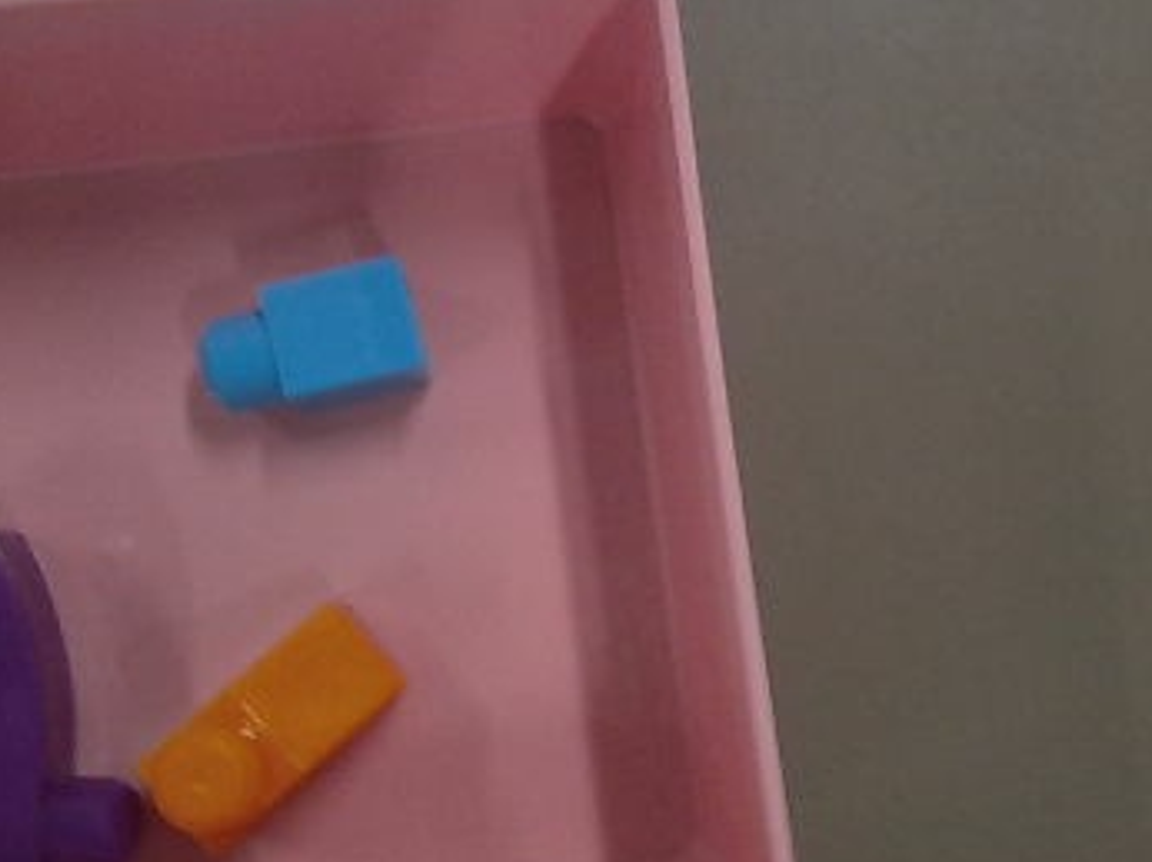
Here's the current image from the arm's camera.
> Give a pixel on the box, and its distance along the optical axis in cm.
<724, 537>, 35.1cm
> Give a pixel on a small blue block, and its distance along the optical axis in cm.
<317, 337>, 40.9cm
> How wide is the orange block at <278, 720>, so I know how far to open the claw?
about 3.2cm
